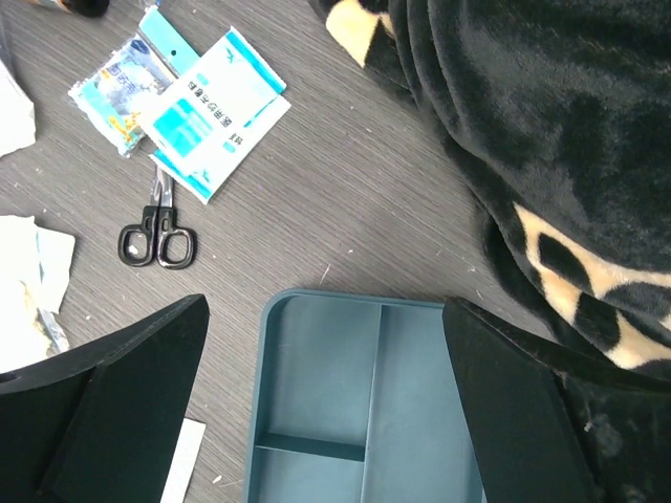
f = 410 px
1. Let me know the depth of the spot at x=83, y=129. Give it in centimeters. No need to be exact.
About 33 cm.
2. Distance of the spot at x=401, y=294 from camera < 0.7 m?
Yes.
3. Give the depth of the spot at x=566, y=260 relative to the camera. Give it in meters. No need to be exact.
About 0.25 m.
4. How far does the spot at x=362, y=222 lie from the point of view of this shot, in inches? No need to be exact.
About 12 in.
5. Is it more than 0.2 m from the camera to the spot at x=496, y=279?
Yes.
